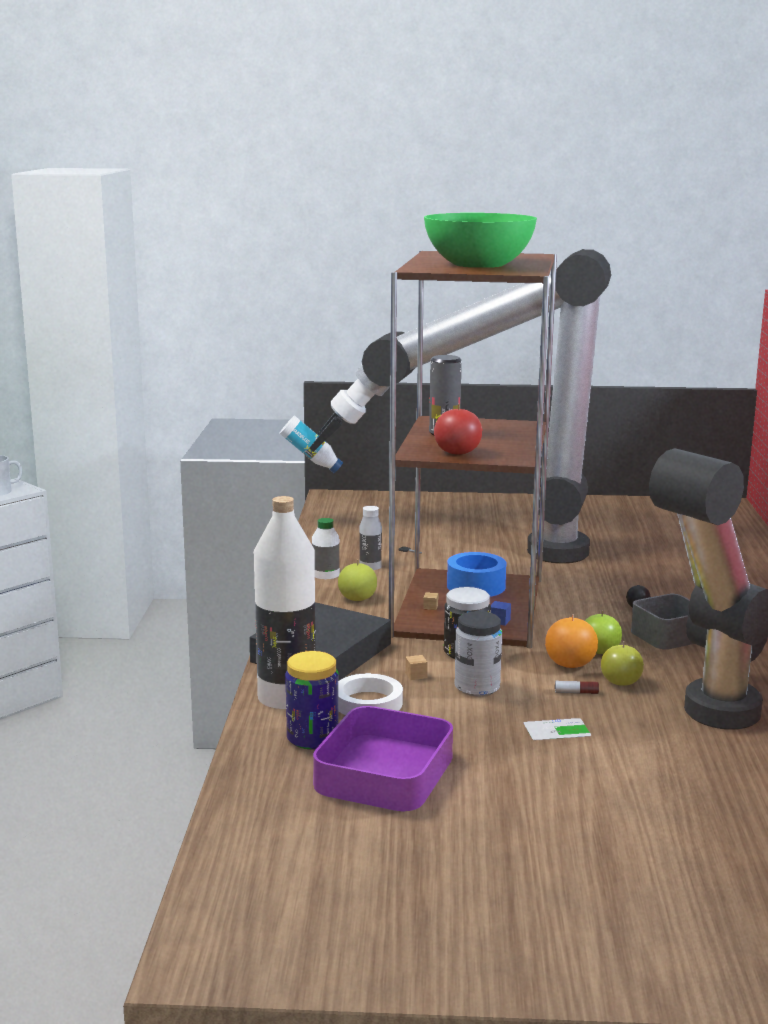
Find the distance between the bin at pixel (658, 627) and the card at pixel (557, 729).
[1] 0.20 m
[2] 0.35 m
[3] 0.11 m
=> 2
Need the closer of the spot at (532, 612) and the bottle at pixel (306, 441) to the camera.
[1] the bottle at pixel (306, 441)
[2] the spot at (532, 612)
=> 2
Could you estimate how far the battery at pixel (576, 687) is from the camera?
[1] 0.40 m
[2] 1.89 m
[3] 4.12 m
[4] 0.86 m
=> 2
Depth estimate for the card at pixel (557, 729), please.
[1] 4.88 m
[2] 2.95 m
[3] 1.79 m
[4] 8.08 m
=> 3
